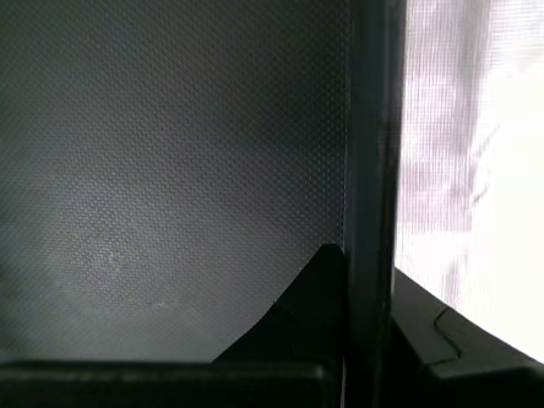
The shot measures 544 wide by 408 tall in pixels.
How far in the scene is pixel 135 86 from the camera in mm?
134

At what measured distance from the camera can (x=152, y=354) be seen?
17.0 centimetres

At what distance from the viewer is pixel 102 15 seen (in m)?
0.128

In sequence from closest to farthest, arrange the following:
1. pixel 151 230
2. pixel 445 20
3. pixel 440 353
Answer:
1. pixel 440 353
2. pixel 445 20
3. pixel 151 230

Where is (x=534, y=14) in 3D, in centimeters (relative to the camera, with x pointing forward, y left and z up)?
(12.5, -7.3, 5.3)

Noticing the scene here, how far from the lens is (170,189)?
0.474 feet

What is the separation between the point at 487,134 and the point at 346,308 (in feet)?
0.300

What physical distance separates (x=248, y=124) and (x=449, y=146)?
62mm

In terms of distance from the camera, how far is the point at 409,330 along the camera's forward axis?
6.6 cm

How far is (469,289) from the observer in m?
0.161

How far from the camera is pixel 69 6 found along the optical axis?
0.129 metres

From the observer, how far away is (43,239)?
160mm

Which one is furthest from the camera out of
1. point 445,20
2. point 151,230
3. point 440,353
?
point 151,230

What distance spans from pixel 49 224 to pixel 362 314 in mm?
120

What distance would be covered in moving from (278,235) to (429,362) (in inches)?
3.43

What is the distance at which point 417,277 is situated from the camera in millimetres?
161

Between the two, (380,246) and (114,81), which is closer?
(380,246)

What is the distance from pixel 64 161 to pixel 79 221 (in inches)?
0.78

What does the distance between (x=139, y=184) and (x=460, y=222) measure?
0.102 m

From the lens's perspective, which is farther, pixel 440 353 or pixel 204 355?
pixel 204 355

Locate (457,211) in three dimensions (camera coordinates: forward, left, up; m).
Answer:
(0.150, -0.060, -0.002)

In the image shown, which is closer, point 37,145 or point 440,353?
point 440,353

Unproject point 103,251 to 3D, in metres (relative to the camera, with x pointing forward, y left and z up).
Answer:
(0.158, 0.054, -0.015)
